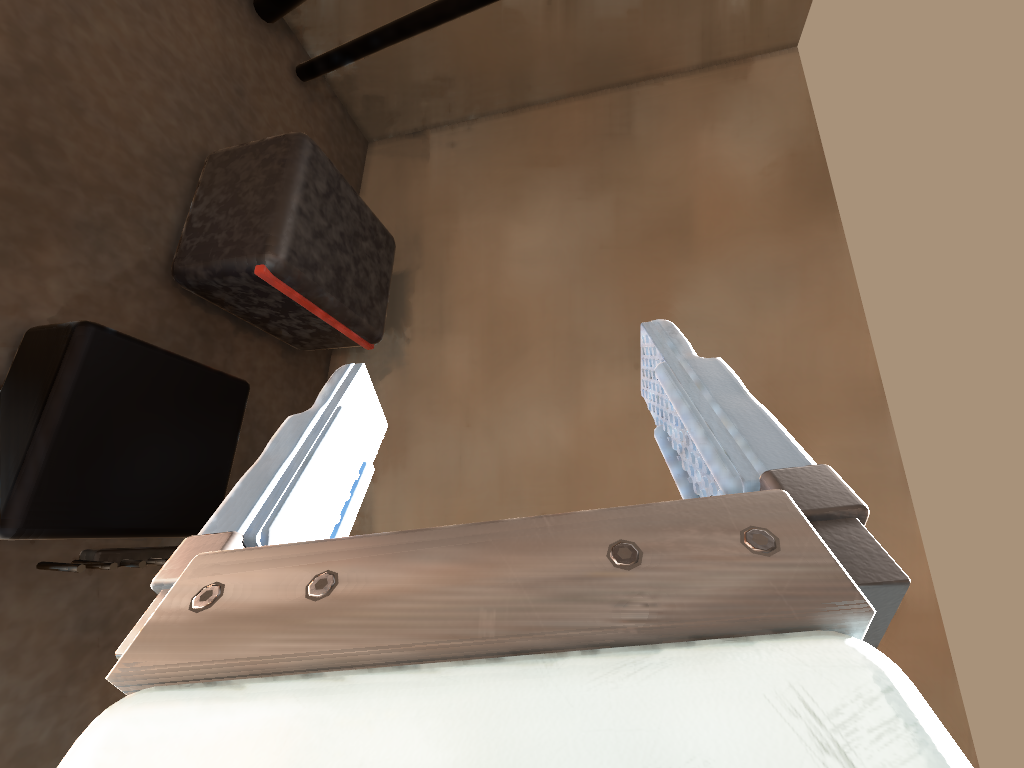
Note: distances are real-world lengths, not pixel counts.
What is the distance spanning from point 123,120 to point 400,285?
3.691 ft

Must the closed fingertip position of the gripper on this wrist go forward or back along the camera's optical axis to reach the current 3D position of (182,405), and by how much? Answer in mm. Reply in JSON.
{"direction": "forward", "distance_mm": 1065}

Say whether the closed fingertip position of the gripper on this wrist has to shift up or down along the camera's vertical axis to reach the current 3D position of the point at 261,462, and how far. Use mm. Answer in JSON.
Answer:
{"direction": "down", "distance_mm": 22}

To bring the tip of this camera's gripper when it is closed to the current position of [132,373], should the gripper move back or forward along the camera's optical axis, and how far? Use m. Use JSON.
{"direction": "forward", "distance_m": 0.946}

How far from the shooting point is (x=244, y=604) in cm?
6.1

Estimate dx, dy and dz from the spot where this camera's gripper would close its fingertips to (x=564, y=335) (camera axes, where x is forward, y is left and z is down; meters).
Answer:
(1.727, -0.232, -0.209)

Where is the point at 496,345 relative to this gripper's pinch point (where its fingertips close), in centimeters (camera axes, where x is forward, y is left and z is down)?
(179.9, 6.8, -17.2)

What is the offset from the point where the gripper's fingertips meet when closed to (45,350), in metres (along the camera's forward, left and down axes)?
(0.853, 1.089, -0.076)

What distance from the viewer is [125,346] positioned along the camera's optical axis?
108.7cm

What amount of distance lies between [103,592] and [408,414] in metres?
1.104

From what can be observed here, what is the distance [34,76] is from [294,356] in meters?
1.094

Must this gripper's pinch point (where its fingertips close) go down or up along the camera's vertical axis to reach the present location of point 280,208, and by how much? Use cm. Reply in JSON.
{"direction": "up", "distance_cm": 54.6}

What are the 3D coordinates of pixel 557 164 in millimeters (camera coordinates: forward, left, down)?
(2187, -231, -1115)

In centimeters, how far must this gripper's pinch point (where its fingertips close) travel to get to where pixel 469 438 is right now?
171.8

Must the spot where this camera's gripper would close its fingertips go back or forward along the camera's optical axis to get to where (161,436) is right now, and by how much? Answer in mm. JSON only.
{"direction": "forward", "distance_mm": 1006}

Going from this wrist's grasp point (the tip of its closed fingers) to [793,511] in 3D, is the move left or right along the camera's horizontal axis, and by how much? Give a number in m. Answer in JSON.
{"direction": "right", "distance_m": 0.042}

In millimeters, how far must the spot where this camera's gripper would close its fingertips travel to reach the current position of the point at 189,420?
1426

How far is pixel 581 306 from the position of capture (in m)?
1.903

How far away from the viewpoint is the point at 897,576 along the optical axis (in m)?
0.060

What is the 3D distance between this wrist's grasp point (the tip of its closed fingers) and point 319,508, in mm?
72
